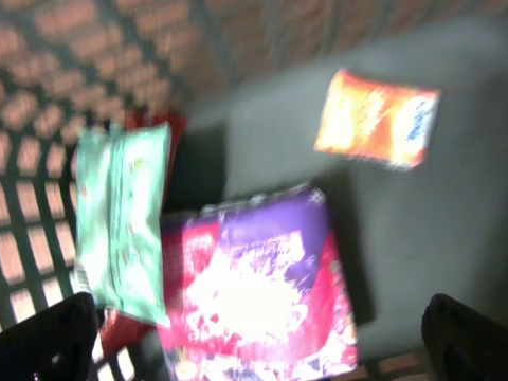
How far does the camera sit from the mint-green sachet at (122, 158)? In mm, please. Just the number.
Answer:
236
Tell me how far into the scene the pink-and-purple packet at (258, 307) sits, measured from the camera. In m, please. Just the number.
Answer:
0.222
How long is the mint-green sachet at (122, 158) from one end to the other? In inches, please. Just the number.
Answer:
4.8
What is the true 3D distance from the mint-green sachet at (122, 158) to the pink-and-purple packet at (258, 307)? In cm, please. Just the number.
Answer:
13.6
